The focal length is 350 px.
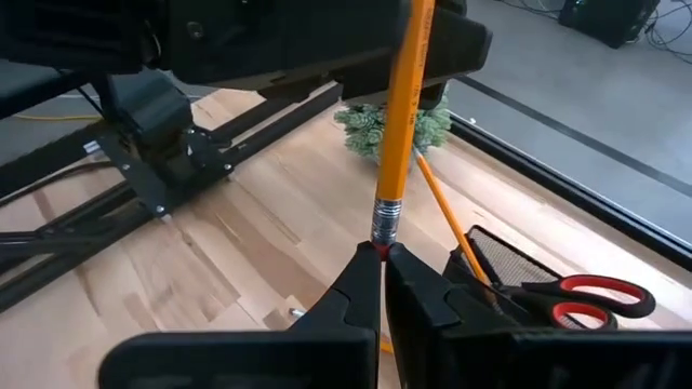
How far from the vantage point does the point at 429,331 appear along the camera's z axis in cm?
6.1

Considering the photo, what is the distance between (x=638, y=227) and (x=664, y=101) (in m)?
1.986

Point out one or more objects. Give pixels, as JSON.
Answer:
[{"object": "black mesh organizer", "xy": [500, 259]}]

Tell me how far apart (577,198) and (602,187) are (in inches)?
50.13

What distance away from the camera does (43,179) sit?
20.37 inches

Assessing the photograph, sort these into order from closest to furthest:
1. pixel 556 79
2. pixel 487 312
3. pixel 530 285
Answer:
pixel 487 312, pixel 530 285, pixel 556 79

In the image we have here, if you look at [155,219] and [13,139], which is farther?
[13,139]

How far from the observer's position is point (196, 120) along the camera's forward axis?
0.597 meters

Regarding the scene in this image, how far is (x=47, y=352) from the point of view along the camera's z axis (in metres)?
0.368

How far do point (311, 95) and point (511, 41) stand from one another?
2095mm

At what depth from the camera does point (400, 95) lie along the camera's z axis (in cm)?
9.2

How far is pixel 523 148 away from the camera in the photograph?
163.6cm

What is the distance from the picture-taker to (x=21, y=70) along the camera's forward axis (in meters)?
0.599

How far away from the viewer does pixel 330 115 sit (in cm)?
60.8

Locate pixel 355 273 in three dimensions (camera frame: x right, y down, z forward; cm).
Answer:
(0.1, 1.8, 8.1)

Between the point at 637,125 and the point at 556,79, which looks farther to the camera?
the point at 556,79

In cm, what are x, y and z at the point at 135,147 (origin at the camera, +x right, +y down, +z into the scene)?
(-26.6, -5.9, 42.6)

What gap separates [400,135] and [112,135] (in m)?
0.464
